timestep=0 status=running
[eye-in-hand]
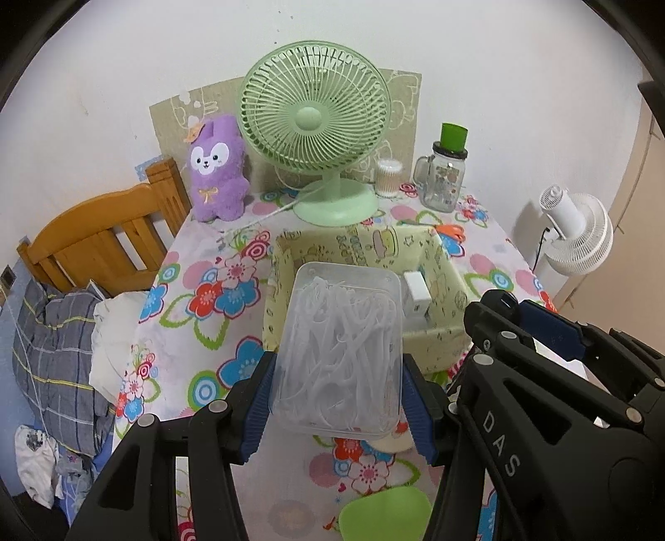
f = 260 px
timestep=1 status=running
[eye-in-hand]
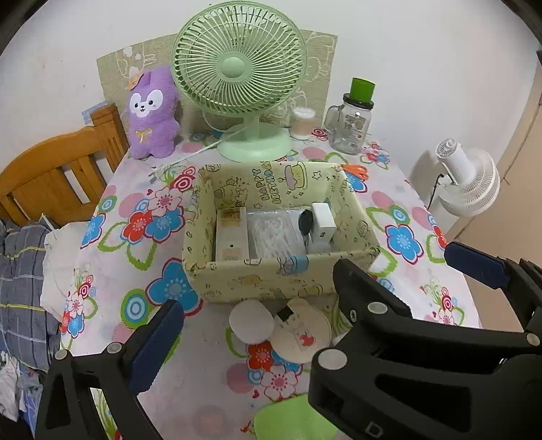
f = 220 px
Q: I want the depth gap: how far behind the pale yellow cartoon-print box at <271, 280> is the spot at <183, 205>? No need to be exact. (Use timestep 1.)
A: The camera's distance to the spot at <183, 205> is greater than its distance to the pale yellow cartoon-print box at <271, 280> by 161 millimeters.
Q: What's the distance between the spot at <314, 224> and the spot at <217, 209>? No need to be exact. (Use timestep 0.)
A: The vector from the spot at <314, 224> to the spot at <217, 209> has a length of 208 millimeters.
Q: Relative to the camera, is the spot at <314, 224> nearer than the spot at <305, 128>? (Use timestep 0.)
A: No.
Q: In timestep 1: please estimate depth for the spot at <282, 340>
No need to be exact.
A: The depth of the spot at <282, 340> is 226 millimeters.
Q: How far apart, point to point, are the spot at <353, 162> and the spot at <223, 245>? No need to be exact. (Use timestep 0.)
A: A straight line from the spot at <353, 162> to the spot at <223, 245> would be 274 millimeters long.
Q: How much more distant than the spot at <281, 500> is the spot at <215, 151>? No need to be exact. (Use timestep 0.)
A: The spot at <215, 151> sits deeper in the scene than the spot at <281, 500>, by 216 millimeters.
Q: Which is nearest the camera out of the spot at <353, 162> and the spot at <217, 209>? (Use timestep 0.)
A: Of the spot at <353, 162> and the spot at <217, 209>, the lower depth value goes to the spot at <353, 162>.
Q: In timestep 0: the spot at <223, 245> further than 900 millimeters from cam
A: No.
